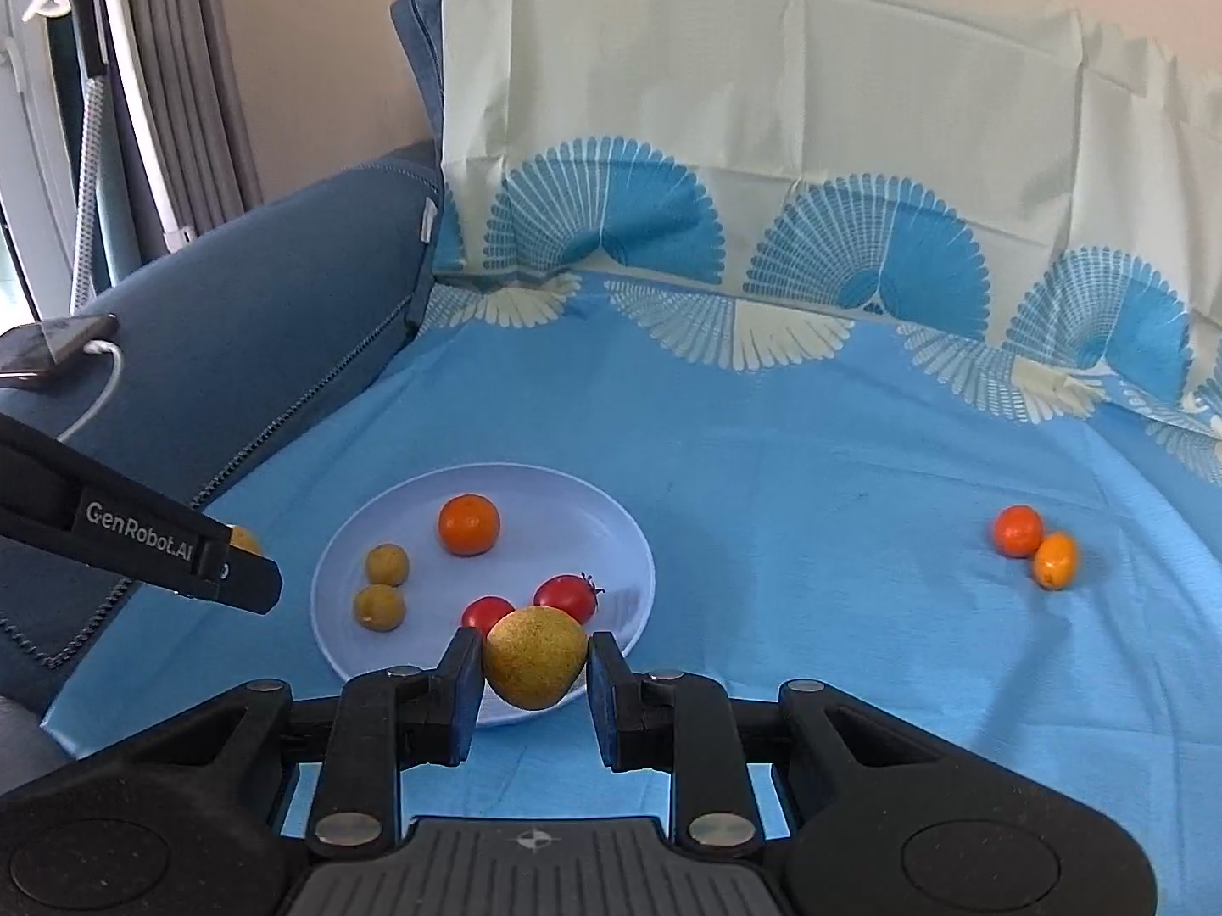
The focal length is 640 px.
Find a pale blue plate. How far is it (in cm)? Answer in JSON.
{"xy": [560, 527], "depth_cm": 39.9}
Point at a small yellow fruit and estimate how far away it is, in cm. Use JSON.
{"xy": [381, 607], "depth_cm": 34.1}
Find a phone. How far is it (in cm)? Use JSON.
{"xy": [27, 354], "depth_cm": 32.2}
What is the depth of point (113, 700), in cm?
27.8
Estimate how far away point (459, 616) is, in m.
0.355
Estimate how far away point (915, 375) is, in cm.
50.3
